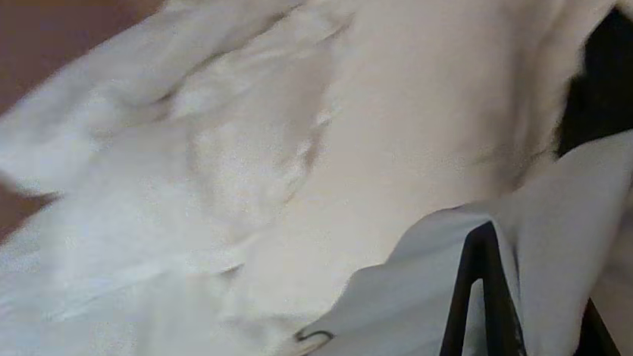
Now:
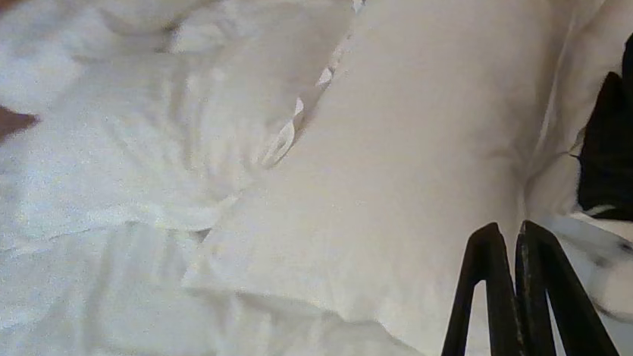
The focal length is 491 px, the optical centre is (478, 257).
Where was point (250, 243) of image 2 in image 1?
[278, 270]
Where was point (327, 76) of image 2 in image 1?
[323, 116]
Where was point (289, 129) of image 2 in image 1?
[296, 168]
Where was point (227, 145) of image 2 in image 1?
[243, 190]
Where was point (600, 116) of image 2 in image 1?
[568, 116]
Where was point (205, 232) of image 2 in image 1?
[234, 270]
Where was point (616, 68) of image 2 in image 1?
[577, 71]
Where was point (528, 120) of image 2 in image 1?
[505, 128]
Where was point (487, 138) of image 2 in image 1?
[471, 149]
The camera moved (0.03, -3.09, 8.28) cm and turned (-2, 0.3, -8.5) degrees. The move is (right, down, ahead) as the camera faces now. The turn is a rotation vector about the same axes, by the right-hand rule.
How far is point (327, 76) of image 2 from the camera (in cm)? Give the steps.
Same point in image 1: (323, 116)
Lens distortion: small
Without the rotation = (323, 116) rotated by (2, -0.3, 8.5) degrees = (343, 75)
Disparity in x = 343 - 327 = 16 px
Pixels from centre = 343 - 478 = -135 px
Depth = (focal length * move right - pixels from centre * move ahead) / disparity = (491 * 0.03 - (-135) * 8.28) / 16 = (14.73 - (-1117.8)) / 16 = 1132.53 / 16 = 70.8 cm
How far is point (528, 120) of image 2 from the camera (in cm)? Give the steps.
Same point in image 1: (505, 128)
Lens distortion: small
Without the rotation = (505, 128) rotated by (2, -0.3, 8.5) degrees = (523, 115)
Disparity in x = 523 - 528 = -5 px, too small to triangulate
Depth: about 67.0 cm
